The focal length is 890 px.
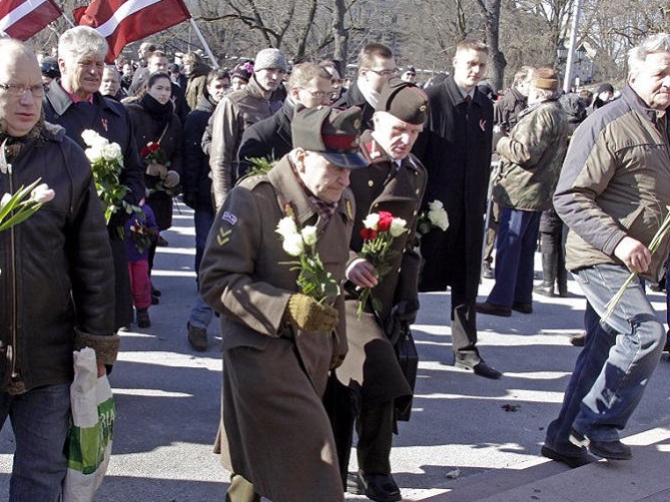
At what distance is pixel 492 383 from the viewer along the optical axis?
21.6 ft

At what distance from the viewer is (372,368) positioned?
4.18 meters

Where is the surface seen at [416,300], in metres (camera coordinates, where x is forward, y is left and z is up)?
(4.66, -0.42, -0.26)

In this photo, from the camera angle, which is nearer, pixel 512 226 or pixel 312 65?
pixel 312 65

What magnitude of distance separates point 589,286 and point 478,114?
191cm

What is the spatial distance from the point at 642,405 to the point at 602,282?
2.00 m

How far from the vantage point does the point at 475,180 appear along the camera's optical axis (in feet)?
21.0

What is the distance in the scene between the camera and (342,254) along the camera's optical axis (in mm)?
3719

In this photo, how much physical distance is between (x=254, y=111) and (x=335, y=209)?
3401 mm

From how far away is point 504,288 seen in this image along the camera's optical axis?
27.5ft

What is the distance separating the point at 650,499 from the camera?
4517 mm

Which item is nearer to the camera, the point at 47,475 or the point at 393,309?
the point at 47,475

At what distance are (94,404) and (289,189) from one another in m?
1.13

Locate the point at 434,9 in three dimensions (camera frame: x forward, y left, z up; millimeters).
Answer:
(45649, -5058, 12270)

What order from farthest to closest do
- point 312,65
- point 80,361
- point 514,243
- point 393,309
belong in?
point 514,243 > point 312,65 > point 393,309 > point 80,361

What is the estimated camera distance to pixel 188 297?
331 inches

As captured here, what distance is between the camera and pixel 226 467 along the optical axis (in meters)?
3.72

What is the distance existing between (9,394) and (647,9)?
3658cm

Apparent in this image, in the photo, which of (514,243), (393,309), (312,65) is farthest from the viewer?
(514,243)

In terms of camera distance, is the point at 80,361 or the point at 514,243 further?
the point at 514,243

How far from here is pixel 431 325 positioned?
800cm

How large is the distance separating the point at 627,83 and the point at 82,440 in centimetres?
347

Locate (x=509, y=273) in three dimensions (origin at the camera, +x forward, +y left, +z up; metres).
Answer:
(8.35, -1.61, -0.21)
